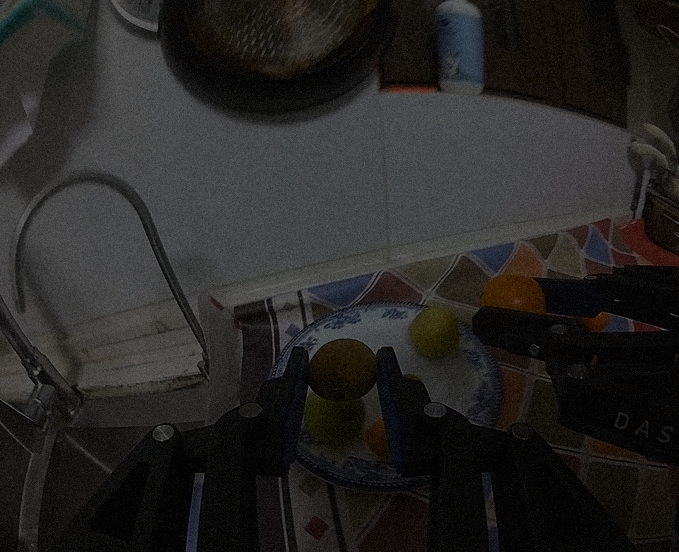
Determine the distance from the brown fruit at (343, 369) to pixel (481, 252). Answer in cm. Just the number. 33.4
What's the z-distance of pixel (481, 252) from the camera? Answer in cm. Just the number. 36.9
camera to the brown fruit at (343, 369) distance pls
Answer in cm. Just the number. 10.5
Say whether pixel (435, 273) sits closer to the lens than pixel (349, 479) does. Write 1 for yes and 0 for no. 0
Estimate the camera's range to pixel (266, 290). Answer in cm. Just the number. 34.1
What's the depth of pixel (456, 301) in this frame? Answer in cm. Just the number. 35.4
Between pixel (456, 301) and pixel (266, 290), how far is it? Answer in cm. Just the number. 23.6
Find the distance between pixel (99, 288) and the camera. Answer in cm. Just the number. 29.1
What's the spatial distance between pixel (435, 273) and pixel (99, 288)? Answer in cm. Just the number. 44.1
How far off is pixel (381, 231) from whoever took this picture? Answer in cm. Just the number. 35.1
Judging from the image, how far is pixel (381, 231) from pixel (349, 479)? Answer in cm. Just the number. 27.0
